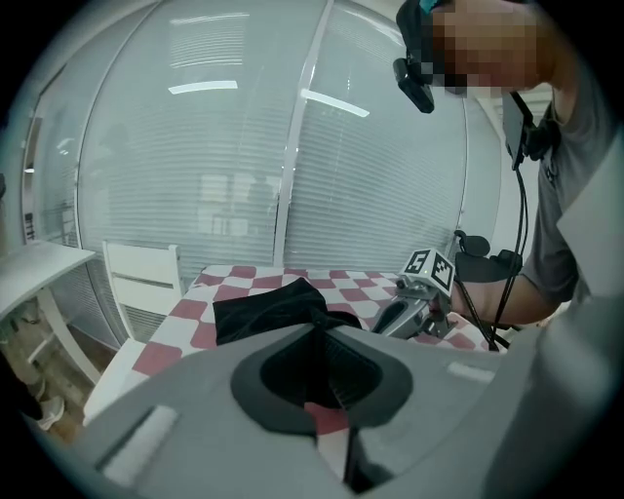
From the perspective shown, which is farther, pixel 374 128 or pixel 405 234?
pixel 405 234

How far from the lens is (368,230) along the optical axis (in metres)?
0.590

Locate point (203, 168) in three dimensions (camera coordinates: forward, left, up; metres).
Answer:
(0.370, 0.356, 0.265)

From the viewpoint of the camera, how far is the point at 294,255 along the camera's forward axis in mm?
544

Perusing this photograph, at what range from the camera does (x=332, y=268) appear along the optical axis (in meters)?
0.602

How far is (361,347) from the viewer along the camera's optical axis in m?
0.069

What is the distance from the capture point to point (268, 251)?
507 mm

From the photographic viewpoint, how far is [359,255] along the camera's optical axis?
616 mm

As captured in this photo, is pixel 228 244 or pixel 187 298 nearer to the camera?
pixel 187 298

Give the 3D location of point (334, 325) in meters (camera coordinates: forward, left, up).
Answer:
(0.103, -0.016, -0.056)

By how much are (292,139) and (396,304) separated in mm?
525

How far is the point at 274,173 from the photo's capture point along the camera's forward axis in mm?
436

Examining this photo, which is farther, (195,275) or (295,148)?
(195,275)

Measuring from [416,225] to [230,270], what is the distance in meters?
0.844

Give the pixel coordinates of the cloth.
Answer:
[269, 310]

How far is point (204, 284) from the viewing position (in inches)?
13.64

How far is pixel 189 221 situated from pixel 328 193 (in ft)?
1.623

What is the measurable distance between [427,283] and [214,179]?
607 mm
